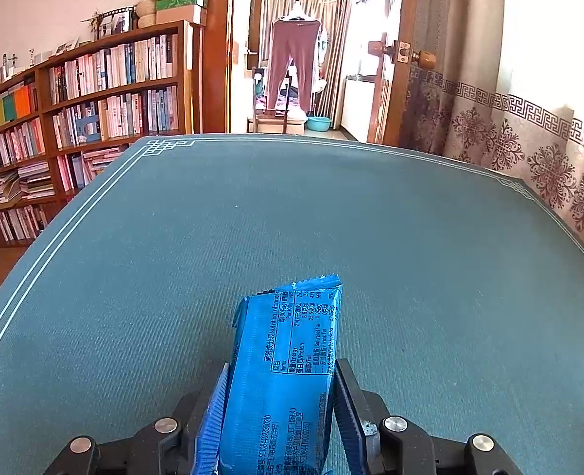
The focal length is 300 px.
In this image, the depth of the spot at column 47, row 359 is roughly 126 mm.
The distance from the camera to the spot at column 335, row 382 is 101 mm.
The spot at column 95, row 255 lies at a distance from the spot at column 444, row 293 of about 280 mm.
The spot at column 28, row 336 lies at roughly 135 mm from the camera.
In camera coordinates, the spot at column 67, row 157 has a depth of 1236 mm.
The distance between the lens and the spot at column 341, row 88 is 4145 mm.
